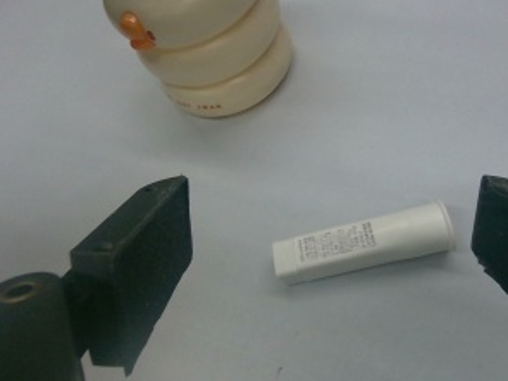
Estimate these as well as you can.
Tell me the width of the white tube @ (410, 233) in the real world. (in millimeters) Return JSON.
Answer:
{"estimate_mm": 22}
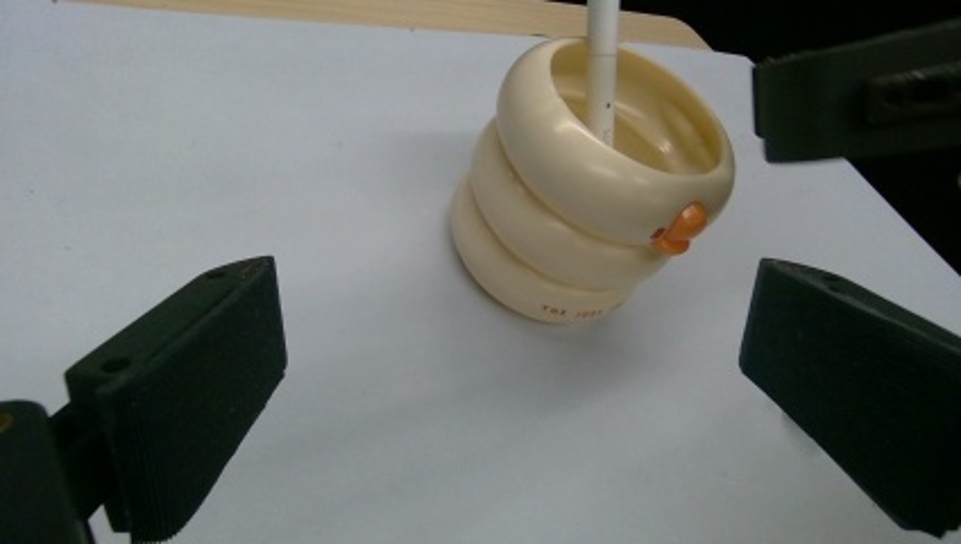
Tell me the width of the cream holder in the real world. (in millimeters) Return JSON.
Answer:
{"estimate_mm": 95}
